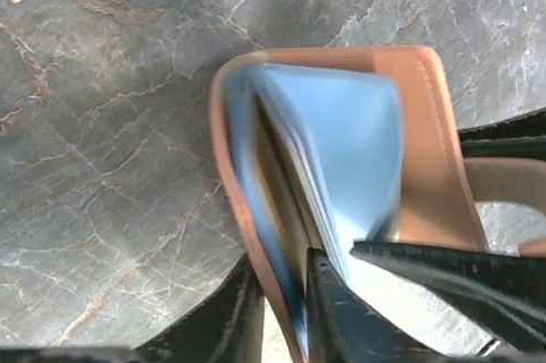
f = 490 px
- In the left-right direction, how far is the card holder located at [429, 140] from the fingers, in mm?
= right 41
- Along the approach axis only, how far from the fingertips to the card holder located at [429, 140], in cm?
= 1.7
